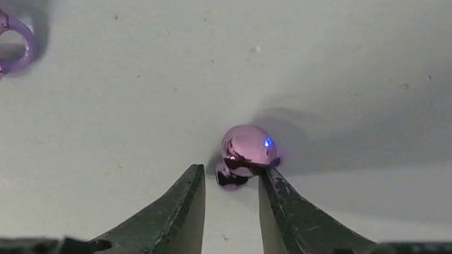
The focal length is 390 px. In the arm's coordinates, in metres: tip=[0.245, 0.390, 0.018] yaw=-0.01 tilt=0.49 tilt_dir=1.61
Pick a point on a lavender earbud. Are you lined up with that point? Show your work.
Lavender earbud: at (249, 148)
Spot straight below the gripper: (231, 171)
Error right in the picture ≈ 0.007 m
Error up in the picture ≈ 0.012 m
Picture right, in the arm's axes = (cos(yaw), sin(yaw)) = (cos(-0.01), sin(-0.01)) = (1.000, -0.010)
Picture up, in the arm's axes = (-sin(yaw), cos(yaw)) = (0.010, 1.000)
Move = error right * picture right + error up * picture up = 0.007 * (1.000, -0.010) + 0.012 * (0.010, 1.000) = (0.007, 0.012) m
Target = tip + move = (0.245, 0.390) + (0.007, 0.012) = (0.252, 0.402) m
Length of the move = sqrt(0.007^2 + 0.012^2) = 0.014 m
Lined up (within 0.02 m)? 0.014 < 0.02, so yes
